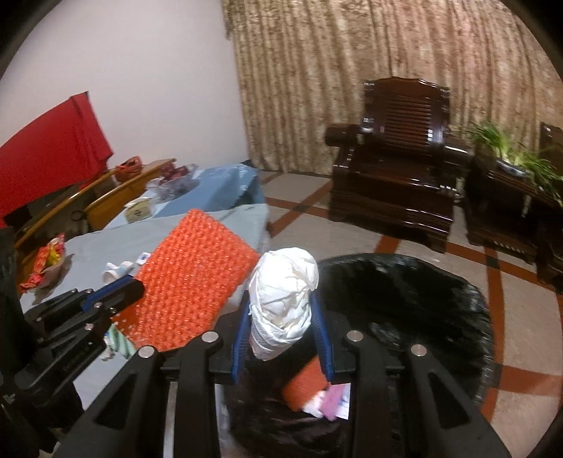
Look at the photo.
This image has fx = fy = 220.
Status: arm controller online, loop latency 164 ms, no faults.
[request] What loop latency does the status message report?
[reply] 164 ms
[request] the depth at the black-lined trash bin at (440,299)? Use inches. Reply in plain English.
[reply] From the viewpoint of this photo, the black-lined trash bin at (440,299) is 9.8 inches away.
[request] The point at (383,157) vs the point at (396,336), which is nearer the lens? Reply in plain English.
[reply] Weighing the point at (383,157) against the point at (396,336) for camera distance, the nearer is the point at (396,336).
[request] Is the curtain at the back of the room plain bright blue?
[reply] No, it is a patterned beige and brown curtain.
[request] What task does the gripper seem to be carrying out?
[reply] Throwing away trash
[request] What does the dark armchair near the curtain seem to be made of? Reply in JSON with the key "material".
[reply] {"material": "wood"}
[request] In this picture, how far from the camera is the crumpled white paper wad at (285,292)? Use inches. Reply in plain English.
[reply] In camera coordinates, the crumpled white paper wad at (285,292) has a depth of 4.6 inches.
